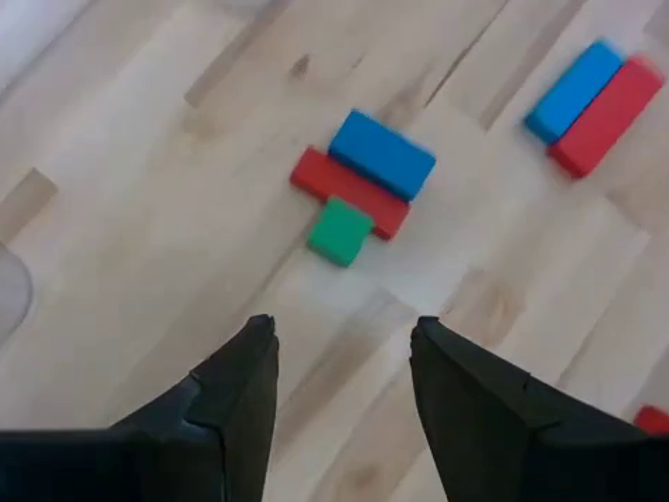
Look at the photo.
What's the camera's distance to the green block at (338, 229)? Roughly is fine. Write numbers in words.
Twenty-seven centimetres.
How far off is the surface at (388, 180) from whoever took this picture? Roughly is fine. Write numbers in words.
Twenty-seven centimetres.
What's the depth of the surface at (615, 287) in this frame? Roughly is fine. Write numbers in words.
Thirty-one centimetres.
